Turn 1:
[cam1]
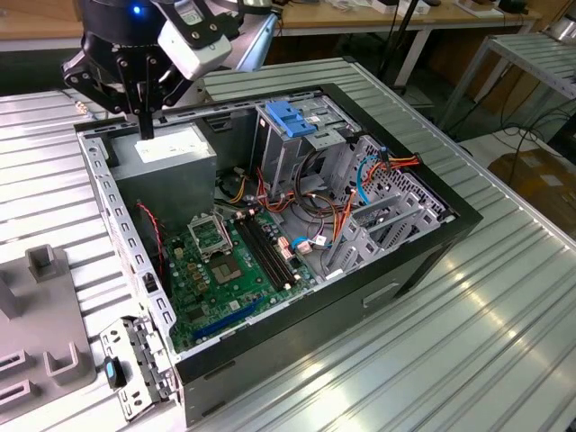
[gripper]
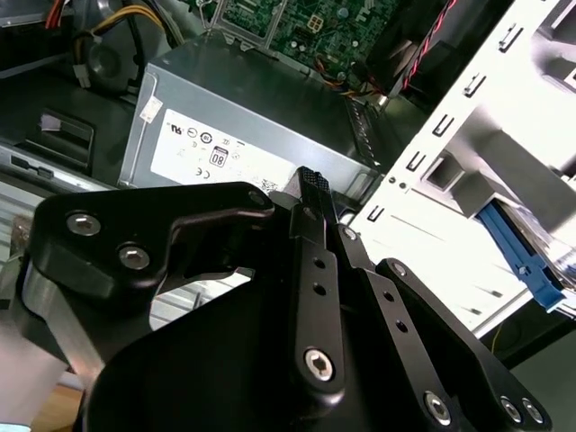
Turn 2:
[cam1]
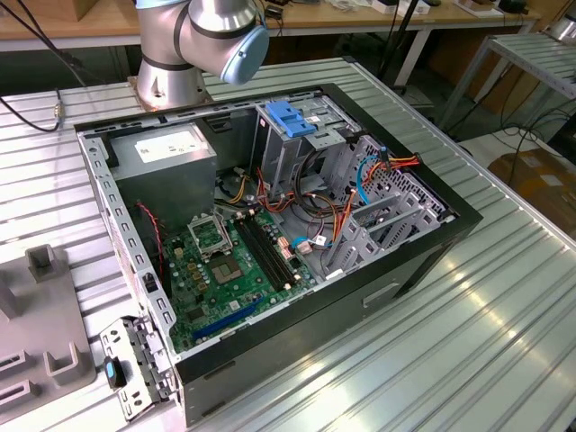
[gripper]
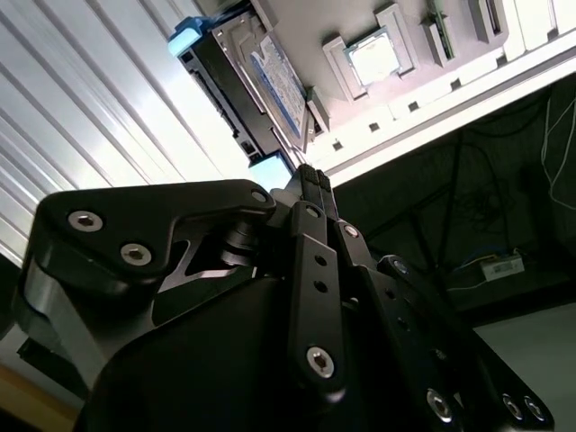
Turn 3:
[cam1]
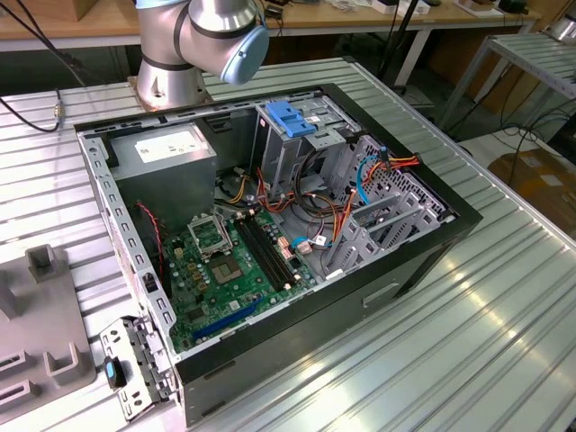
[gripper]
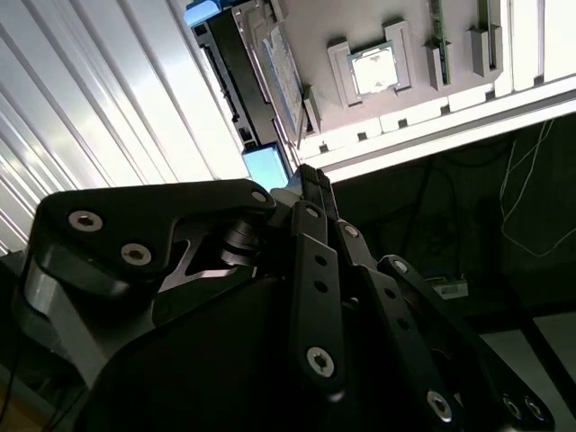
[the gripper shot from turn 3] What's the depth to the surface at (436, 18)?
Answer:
10.8 inches.
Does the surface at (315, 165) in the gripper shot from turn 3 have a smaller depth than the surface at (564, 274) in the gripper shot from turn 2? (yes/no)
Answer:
Yes.
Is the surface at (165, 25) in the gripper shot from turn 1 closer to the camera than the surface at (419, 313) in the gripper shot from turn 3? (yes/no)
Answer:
No.
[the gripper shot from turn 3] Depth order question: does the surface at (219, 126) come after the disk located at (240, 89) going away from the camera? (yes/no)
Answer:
Yes.
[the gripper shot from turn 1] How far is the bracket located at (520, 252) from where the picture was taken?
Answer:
11.5 inches.
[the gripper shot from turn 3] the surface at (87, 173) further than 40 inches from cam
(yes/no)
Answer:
No.
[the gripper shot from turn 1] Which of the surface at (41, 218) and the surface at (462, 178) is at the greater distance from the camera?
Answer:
The surface at (462, 178).
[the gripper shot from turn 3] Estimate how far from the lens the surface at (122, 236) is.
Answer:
3.0 inches.
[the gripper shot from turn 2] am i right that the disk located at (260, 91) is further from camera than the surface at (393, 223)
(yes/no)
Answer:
No.
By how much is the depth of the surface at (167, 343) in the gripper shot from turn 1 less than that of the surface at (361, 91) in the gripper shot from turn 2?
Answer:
9.7 inches.
